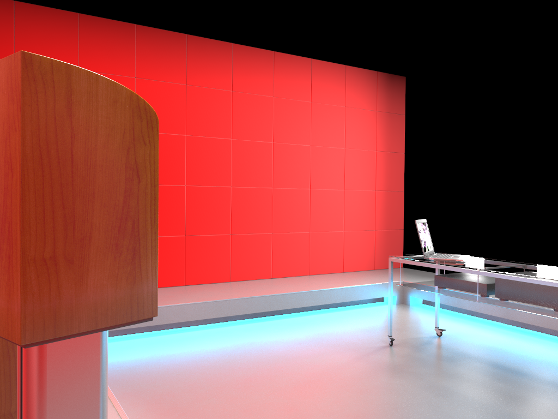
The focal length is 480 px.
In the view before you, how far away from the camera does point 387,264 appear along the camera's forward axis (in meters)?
6.22

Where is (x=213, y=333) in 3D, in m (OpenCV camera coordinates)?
(-0.55, 1.03, 4.03)

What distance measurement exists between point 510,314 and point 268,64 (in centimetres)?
344

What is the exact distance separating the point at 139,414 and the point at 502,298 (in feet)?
7.43

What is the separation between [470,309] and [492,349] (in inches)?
36.2

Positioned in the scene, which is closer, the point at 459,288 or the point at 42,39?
the point at 459,288

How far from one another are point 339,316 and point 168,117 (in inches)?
100

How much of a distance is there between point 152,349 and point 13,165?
10.3 feet

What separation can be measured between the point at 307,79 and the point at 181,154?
1759 mm

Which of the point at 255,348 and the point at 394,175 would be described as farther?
the point at 394,175

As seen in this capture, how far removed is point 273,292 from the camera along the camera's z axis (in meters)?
4.54

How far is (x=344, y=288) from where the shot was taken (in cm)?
485

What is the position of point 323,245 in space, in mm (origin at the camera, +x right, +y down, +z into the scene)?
(530, 427, 5693)

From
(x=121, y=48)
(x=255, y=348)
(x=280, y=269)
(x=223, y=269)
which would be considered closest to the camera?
(x=255, y=348)

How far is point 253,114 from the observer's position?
5.19 meters

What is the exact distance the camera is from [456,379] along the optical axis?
3.02 metres

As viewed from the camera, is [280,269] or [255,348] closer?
[255,348]

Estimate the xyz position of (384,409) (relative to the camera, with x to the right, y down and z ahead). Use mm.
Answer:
(559, 1061, 2561)

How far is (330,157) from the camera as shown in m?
5.72

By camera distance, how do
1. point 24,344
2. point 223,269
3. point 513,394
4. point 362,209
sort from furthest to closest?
point 362,209 > point 223,269 > point 513,394 > point 24,344

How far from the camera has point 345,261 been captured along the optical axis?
19.3 feet

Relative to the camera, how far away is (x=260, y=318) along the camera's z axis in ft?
14.9

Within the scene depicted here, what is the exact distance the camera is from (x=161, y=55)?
4.66 m
